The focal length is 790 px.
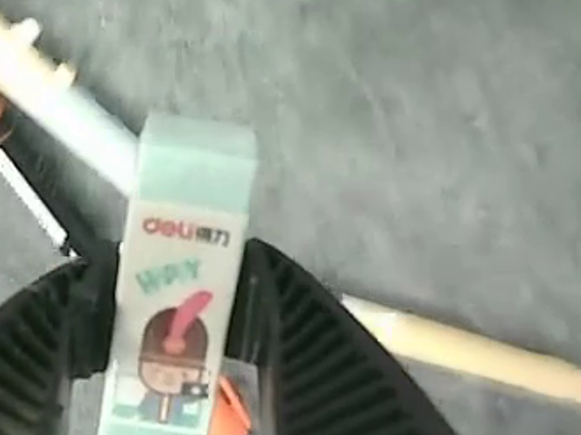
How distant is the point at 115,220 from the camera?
21.2 centimetres

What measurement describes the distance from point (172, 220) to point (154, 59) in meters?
0.087

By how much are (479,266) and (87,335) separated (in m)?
0.136

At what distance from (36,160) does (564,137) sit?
0.449 ft

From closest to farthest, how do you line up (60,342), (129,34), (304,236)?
(60,342)
(129,34)
(304,236)

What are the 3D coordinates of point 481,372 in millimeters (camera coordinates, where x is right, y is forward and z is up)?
(52, 230, -42)

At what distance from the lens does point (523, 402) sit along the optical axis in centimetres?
24.2

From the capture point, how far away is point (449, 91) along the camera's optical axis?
20.5 cm

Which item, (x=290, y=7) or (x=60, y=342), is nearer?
(x=60, y=342)

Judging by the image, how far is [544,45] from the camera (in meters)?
0.202

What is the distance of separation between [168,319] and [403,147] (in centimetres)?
10.4

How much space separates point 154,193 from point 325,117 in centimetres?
9.4

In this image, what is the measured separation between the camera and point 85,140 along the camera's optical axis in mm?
195

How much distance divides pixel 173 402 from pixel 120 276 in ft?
0.073

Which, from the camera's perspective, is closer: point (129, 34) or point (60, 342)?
point (60, 342)

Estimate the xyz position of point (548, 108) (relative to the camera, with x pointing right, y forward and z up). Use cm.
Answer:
(6.6, 20.9, 2.8)

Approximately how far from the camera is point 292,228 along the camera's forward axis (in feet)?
0.711

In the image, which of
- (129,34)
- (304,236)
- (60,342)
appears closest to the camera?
(60,342)

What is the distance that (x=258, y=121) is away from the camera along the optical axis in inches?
8.04

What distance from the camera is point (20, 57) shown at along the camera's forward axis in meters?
0.186

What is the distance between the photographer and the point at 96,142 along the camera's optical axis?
196 mm

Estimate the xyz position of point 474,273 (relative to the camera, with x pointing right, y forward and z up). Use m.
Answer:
(0.050, 0.225, -0.015)
